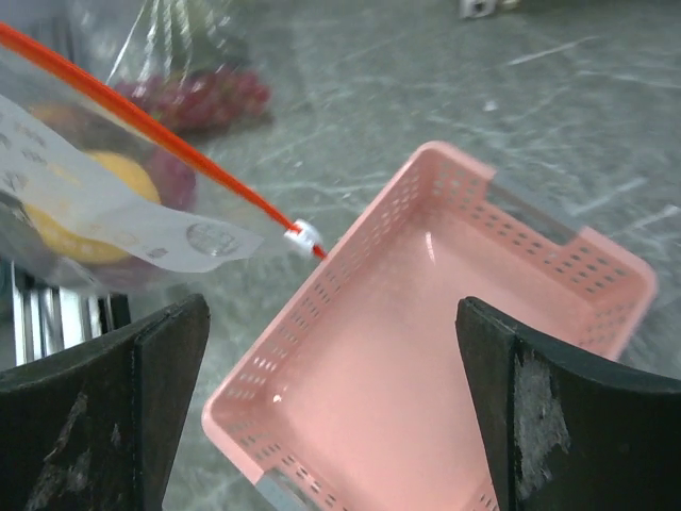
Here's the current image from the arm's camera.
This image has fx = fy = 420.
What's the distance to the spot at pixel <610, 18> from the camera position? Answer in a sentence.
It's about 488 millimeters away.
Is the spot at pixel <417, 266> more remote from the camera than the spot at pixel <321, 266>? (yes/no)
Yes.
delta depth the spot at pixel <632, 124> vs the spot at pixel <459, 482>? Tell me briefly.
99 millimeters farther.
